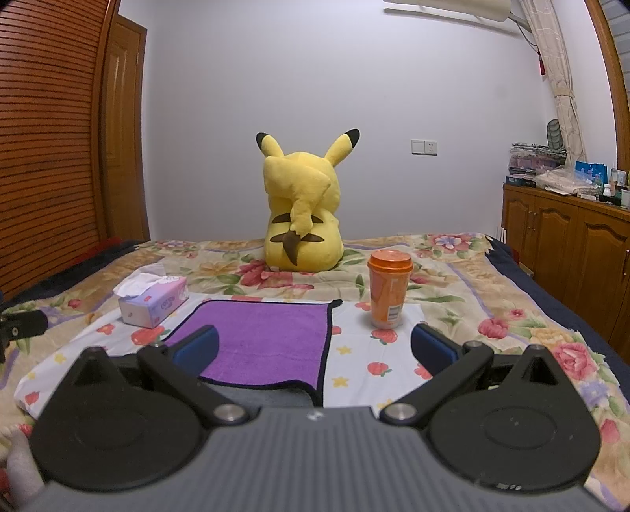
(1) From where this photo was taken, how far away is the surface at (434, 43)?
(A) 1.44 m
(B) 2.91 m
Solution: (A) 1.44 m
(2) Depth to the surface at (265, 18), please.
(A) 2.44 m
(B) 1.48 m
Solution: (B) 1.48 m
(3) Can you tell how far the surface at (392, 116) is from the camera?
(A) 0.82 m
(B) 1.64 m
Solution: (B) 1.64 m
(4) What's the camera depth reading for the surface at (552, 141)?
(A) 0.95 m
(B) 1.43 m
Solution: (B) 1.43 m
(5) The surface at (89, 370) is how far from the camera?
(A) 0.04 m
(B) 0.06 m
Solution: (B) 0.06 m
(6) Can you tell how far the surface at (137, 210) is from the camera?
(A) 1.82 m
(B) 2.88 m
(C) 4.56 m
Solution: (A) 1.82 m
